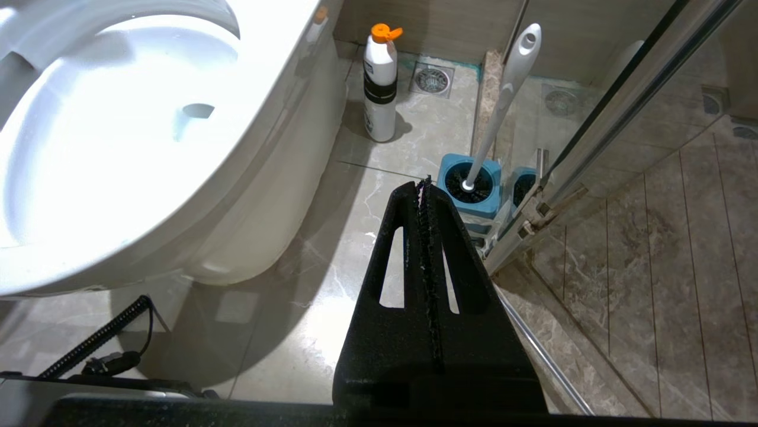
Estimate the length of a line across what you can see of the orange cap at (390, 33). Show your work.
Real size ≈ 5.0 cm
Edges: (371, 33), (402, 33)
Apparent size = 402 - 371 = 31 px
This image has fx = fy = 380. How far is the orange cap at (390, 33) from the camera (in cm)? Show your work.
Depth = focal length × real size / apparent size = 380 × 5.0 / 31 = 61.3 cm
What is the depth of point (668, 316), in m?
0.61
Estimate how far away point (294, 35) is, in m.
0.40
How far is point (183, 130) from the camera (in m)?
0.58
